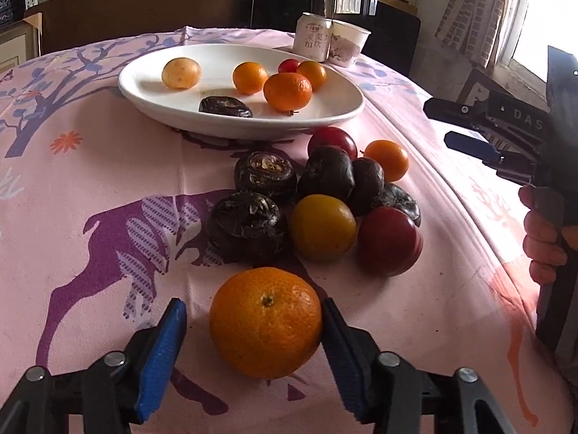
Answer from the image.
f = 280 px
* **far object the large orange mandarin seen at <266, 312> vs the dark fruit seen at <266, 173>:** The dark fruit.
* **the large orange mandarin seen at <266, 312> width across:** 4.2 centimetres.
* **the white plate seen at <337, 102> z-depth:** 27.8 centimetres.
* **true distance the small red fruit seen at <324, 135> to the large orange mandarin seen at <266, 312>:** 15.0 centimetres.
